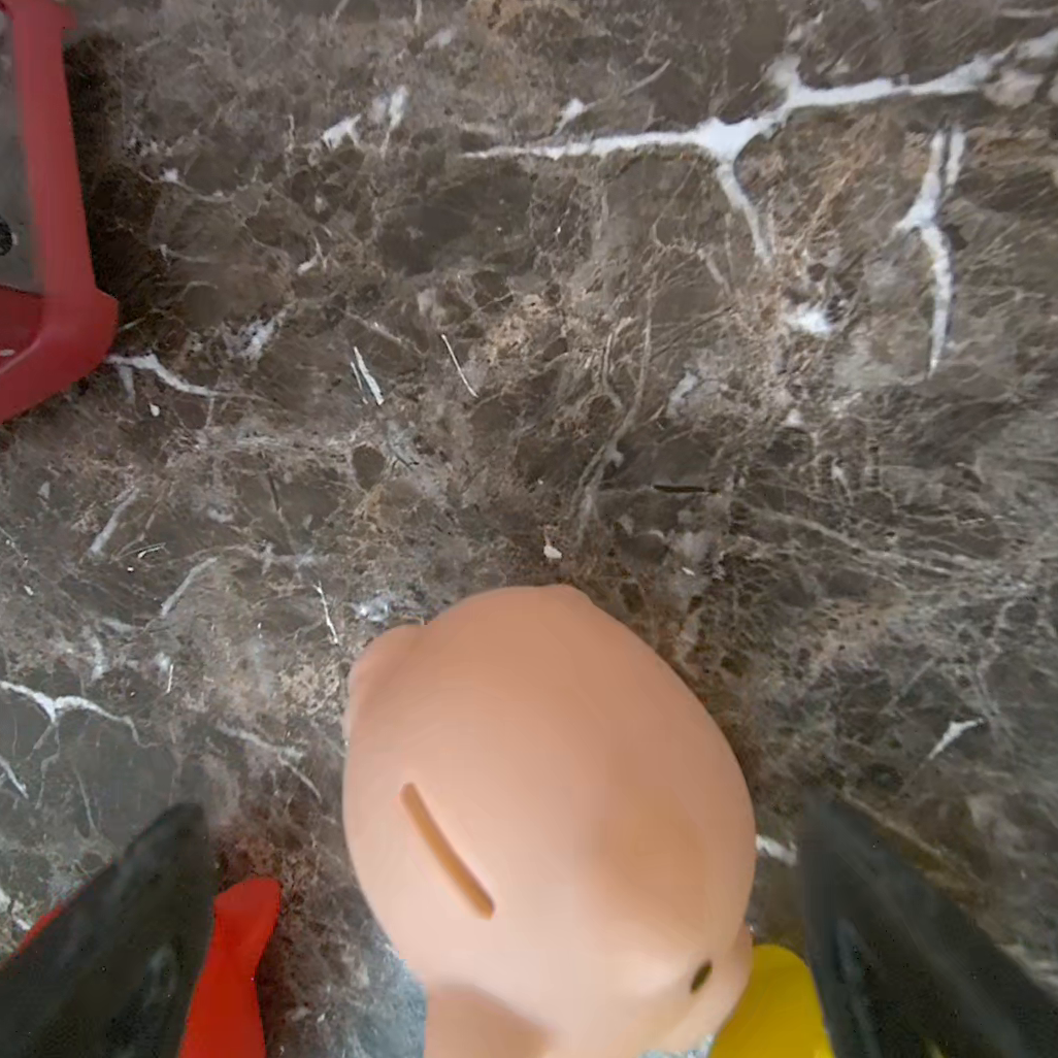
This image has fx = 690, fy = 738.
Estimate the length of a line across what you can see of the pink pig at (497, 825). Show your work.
True size: about 10.4 cm
Edge pixels: (344, 825), (755, 825)
Size in pixels = 755 - 344 = 411 px
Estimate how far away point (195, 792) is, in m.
0.317
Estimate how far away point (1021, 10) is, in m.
0.212
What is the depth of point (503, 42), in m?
0.274
